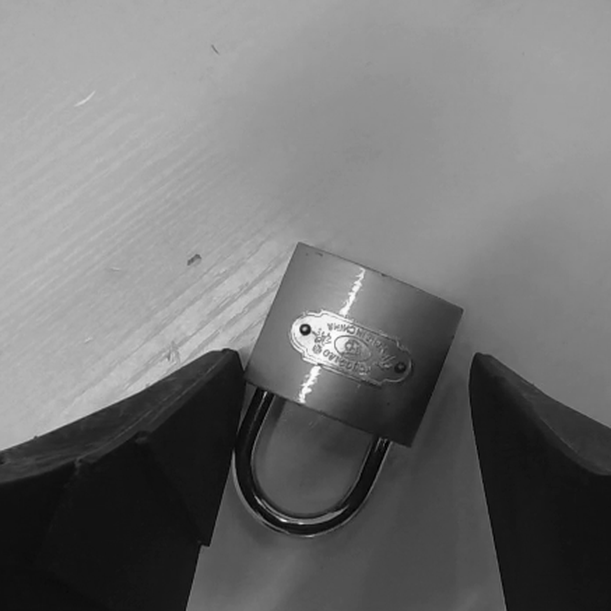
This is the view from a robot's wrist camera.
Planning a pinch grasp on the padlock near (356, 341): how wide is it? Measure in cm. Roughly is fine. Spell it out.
five centimetres
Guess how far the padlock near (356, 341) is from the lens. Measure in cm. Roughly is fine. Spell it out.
thirteen centimetres
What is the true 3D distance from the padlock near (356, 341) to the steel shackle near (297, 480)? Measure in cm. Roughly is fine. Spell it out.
five centimetres
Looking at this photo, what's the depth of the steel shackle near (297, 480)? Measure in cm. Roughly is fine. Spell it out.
fifteen centimetres
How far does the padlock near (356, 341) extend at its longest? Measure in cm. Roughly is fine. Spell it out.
eight centimetres
